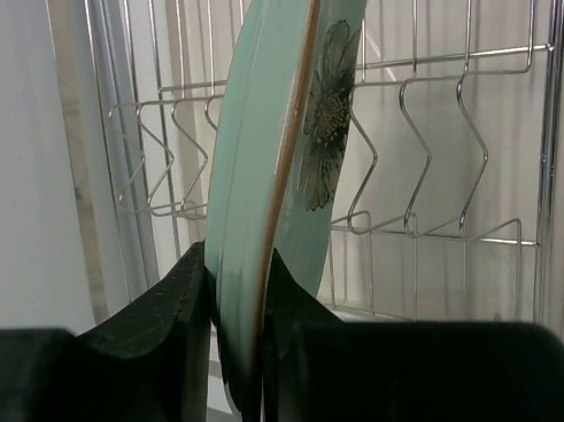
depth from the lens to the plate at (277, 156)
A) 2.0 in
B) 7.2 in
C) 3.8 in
C)
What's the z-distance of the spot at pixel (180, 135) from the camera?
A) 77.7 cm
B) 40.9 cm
B)
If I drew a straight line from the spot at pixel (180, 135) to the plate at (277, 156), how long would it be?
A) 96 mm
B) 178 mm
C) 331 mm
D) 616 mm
C)
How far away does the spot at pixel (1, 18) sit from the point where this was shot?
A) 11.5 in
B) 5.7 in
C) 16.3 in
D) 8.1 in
C)
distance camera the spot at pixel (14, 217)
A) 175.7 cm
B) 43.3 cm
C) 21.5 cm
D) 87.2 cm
B)
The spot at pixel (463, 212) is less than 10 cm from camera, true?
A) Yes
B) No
B)
